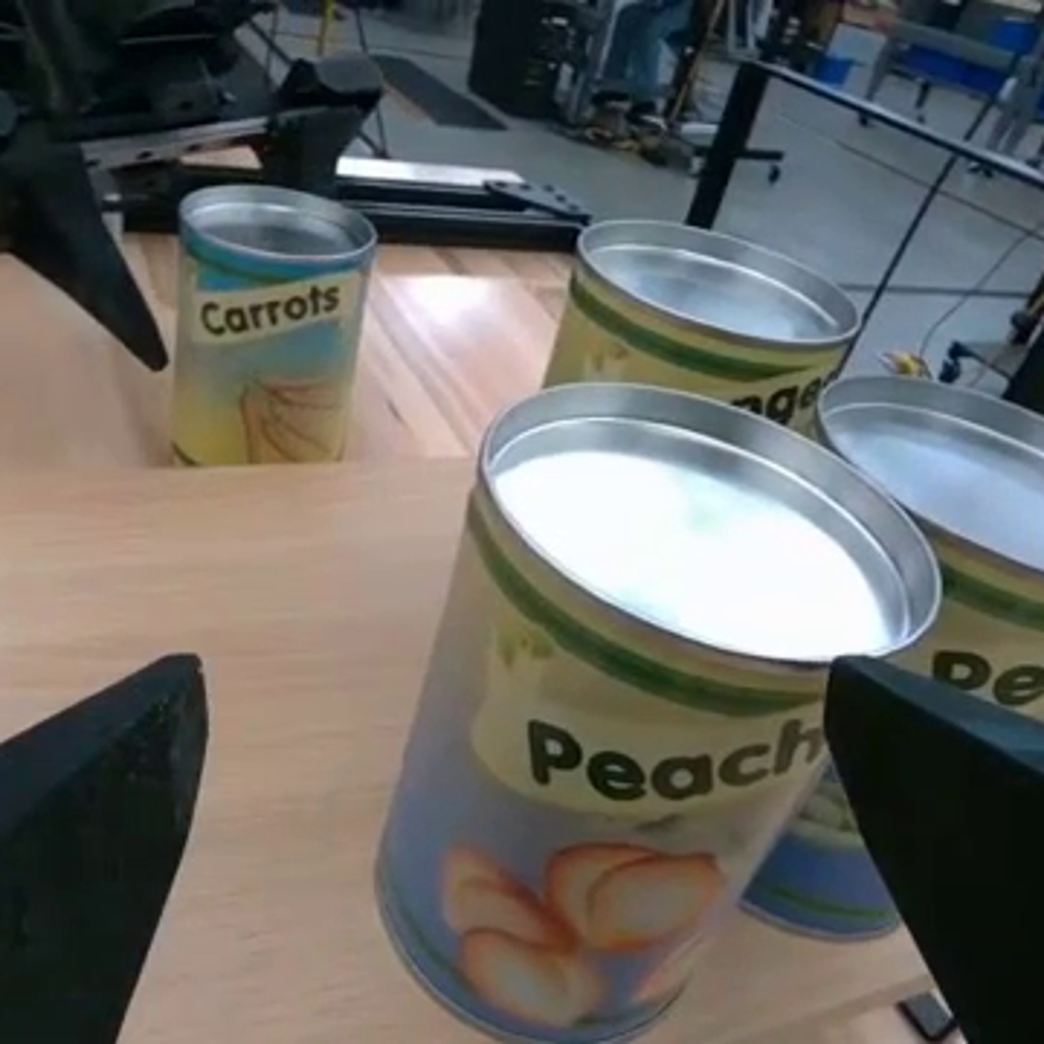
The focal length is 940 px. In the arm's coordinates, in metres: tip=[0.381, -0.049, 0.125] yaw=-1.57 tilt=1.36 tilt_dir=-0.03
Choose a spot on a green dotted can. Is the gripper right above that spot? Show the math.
Green dotted can: pixel (703, 317)
Spot straight below the gripper: below the picture
Offset right in the picture ≈ 0.048 m
Offset up in the picture ≈ 0.127 m
Picture right, in the arm's axes = (cos(yaw), sin(yaw)) = (cos(-1.57), sin(-1.57)) = (0.001, -1.000)
Picture up, in the arm's axes = (-sin(yaw), cos(yaw)) = (1.000, 0.001)
Move = offset right × picture right + offset up × picture up = 0.048 × (0.001, -1.000) + 0.127 × (1.000, 0.001) = (0.127, -0.048) m
Goal = tip + move = (0.381, -0.049) + (0.127, -0.048) = (0.508, -0.097) m
Distance to move = √(0.127² + (-0.048)²) = 0.136 m
Lined up (within 0.02 m)? 0.136 ≥ 0.02, so no
